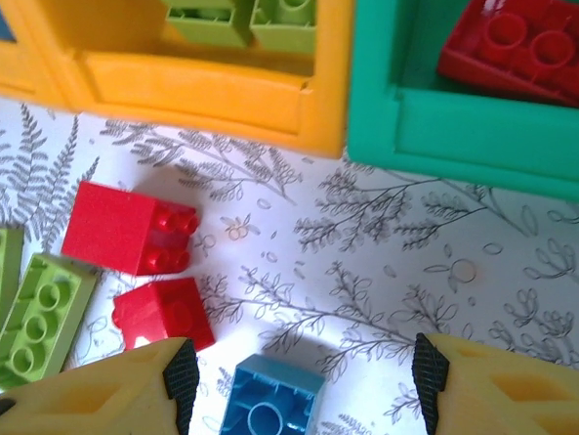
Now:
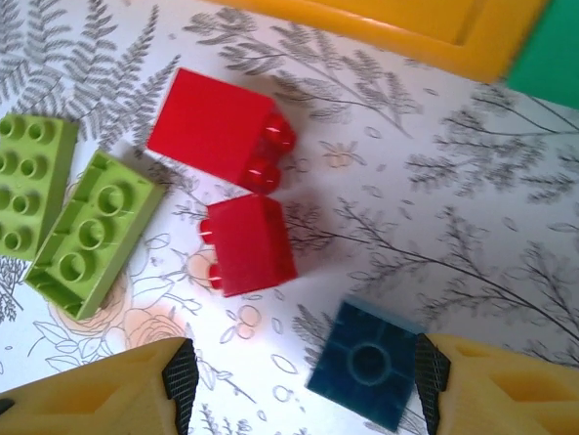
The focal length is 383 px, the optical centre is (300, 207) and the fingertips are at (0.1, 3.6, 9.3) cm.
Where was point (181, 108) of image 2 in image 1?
[85, 216]
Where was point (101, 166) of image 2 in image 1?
[40, 266]
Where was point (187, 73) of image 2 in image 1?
[88, 185]
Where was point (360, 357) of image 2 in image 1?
[259, 416]
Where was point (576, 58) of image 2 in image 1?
[384, 137]
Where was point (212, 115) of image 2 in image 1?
[110, 219]
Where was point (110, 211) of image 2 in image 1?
[50, 305]
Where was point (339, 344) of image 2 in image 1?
[242, 404]
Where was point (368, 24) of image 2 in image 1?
[229, 125]
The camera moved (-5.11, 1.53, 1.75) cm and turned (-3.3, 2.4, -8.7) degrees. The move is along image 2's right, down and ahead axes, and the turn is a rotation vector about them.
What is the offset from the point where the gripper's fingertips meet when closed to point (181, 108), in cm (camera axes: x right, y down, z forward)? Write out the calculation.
In image 1: (85, 216)
Lens distortion: small
With the camera's turn undone = (85, 216) rotated by (3.3, -2.4, 8.7) degrees = (66, 159)
Shift in x = 66 - 181 = -115 px
Pixels from centre = 66 - 300 = -234 px
Depth = (focal length * move right - pixels from centre * move ahead) / shift = (383 * (-5.11) - (-234) * 1.75) / (-115) = (-1957.13 - (-409.5)) / (-115) = -1547.63 / (-115) = 13.5 cm
Right of the camera = (x - centre x) * depth / focal length = (181 - 300) * 13.5 / 383 = -4.2 cm
Down from the camera = (y - centre y) * depth / focal length = (108 - 207) * 13.5 / 383 = -3.5 cm
From the fingertips = (right, down, depth) - fingertips = (-4.2, -3.5, 13.5) - (0.1, 3.6, 9.3) = (-4.3, -7.1, 4.2) cm
Between the fingers? no
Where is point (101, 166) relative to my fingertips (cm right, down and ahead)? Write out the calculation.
In image 1: (40, 266)
Lens distortion: small
With the camera's turn undone = (40, 266) rotated by (3.3, -2.4, 8.7) degrees = (13, 203)
Shift in x = 13 - 101 = -88 px
Pixels from centre = 13 - 300 = -287 px
Depth = (focal length * move right - pixels from centre * move ahead) / shift = (383 * (-5.11) - (-287) * 1.75) / (-88) = (-1957.13 - (-502.25)) / (-88) = -1454.88 / (-88) = 16.5 cm
Right of the camera = (x - centre x) * depth / focal length = (101 - 300) * 16.5 / 383 = -8.6 cm
Down from the camera = (y - centre y) * depth / focal length = (166 - 207) * 16.5 / 383 = -1.8 cm
From the fingertips = (right, down, depth) - fingertips = (-8.6, -1.8, 16.5) - (0.1, 3.6, 9.3) = (-8.7, -5.4, 7.2) cm
Between the fingers? no
